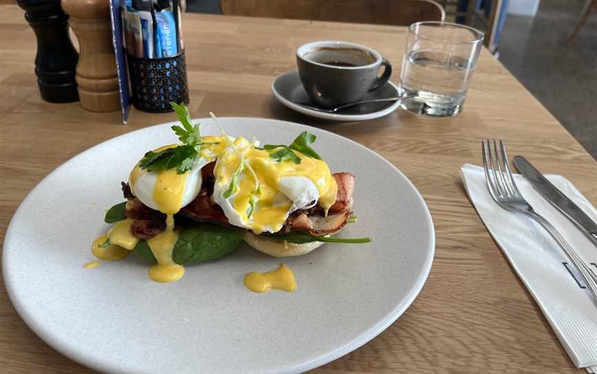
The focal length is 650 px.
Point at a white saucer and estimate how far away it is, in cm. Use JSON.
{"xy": [360, 112], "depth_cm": 65.3}
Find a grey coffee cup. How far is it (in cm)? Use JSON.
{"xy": [340, 71], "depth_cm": 62.2}
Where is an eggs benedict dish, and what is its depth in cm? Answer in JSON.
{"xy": [227, 200], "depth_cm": 44.0}
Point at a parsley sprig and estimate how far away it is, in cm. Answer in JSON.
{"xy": [178, 152], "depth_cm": 44.6}
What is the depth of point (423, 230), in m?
0.465
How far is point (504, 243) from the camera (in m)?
0.490
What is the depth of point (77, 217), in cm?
47.3
